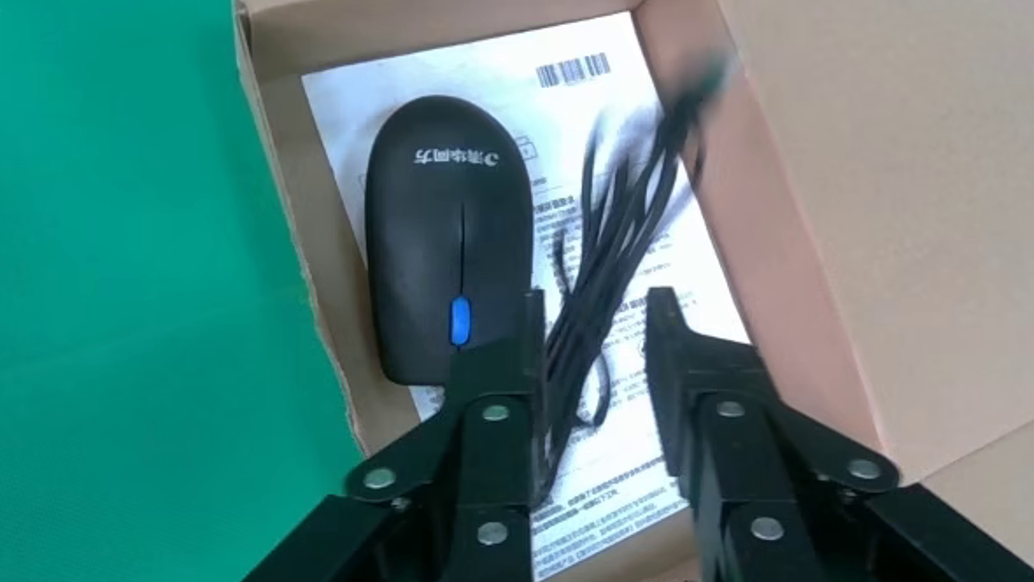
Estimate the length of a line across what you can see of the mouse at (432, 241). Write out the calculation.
True size: about 5.9 cm
Opposite edges: (367, 241), (533, 241)
Size in pixels = 533 - 367 = 166 px
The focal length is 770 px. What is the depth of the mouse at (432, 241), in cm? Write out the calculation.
Depth = focal length * true size / size in pixels = 770 * 5.9 / 166 = 27.4 cm
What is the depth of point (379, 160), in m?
0.265
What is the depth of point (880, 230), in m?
0.292
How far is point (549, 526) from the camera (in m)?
0.290
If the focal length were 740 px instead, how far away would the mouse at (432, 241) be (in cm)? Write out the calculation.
Depth = focal length * true size / size in pixels = 740 * 5.9 / 166 = 26.3 cm
